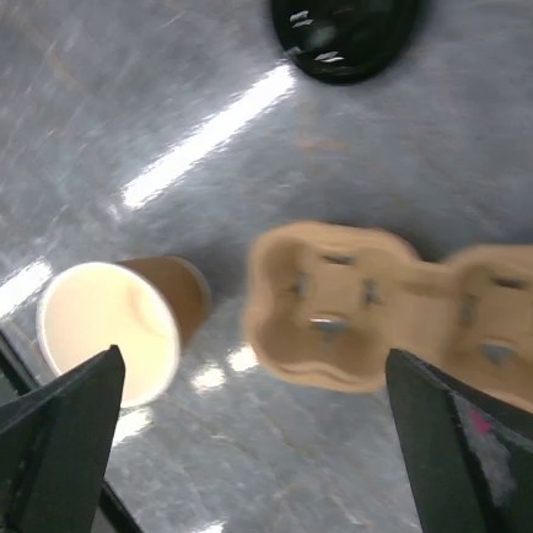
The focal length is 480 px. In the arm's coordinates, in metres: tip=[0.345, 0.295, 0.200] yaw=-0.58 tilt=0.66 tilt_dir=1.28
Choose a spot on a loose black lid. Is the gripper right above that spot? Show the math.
Loose black lid: at (346, 23)
Where the gripper would land: (315, 264)
Gap right in the picture ≈ 0.017 m
Gap up in the picture ≈ 0.146 m
Picture right, in the arm's axes = (cos(yaw), sin(yaw)) = (cos(-0.58), sin(-0.58)) = (0.836, -0.548)
Picture up, in the arm's axes = (-sin(yaw), cos(yaw)) = (0.548, 0.836)
Move = gap right × picture right + gap up × picture up = 0.017 × (0.836, -0.548) + 0.146 × (0.548, 0.836) = (0.094, 0.113) m
Target = tip + move = (0.345, 0.295) + (0.094, 0.113) = (0.439, 0.408) m
Distance to move = √(0.094² + 0.113²) = 0.147 m
Lined up (within 0.02 m)? 0.147 ≥ 0.02, so no
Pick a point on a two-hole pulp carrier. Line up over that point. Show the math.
Two-hole pulp carrier: at (435, 308)
Where the gripper would land: (315, 264)
Gap right in the picture ≈ 0.073 m
Gap up in the picture ≈ -0.016 m
Picture right, in the arm's axes = (cos(yaw), sin(yaw)) = (cos(-0.58), sin(-0.58)) = (0.836, -0.548)
Picture up, in the arm's axes = (-sin(yaw), cos(yaw)) = (0.548, 0.836)
Move = gap right × picture right + gap up × picture up = 0.073 × (0.836, -0.548) + (-0.016) × (0.548, 0.836) = (0.052, -0.053) m
Target = tip + move = (0.345, 0.295) + (0.052, -0.053) = (0.397, 0.242) m
Distance to move = √(0.052² + (-0.053)²) = 0.074 m
Lined up already (within 0.02 m)? 0.074 ≥ 0.02, so no
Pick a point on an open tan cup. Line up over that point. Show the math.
Open tan cup: at (108, 332)
Where the gripper would land: (315, 264)
Gap right in the picture ≈ -0.140 m
Gap up in the picture ≈ -0.046 m
Picture right, in the arm's axes = (cos(yaw), sin(yaw)) = (cos(-0.58), sin(-0.58)) = (0.836, -0.548)
Picture up, in the arm's axes = (-sin(yaw), cos(yaw)) = (0.548, 0.836)
Move = gap right × picture right + gap up × picture up = -0.140 × (0.836, -0.548) + (-0.046) × (0.548, 0.836) = (-0.142, 0.038) m
Target = tip + move = (0.345, 0.295) + (-0.142, 0.038) = (0.203, 0.333) m
Distance to move = √((-0.142)² + 0.038²) = 0.147 m
Lined up already (within 0.02 m)? 0.147 ≥ 0.02, so no
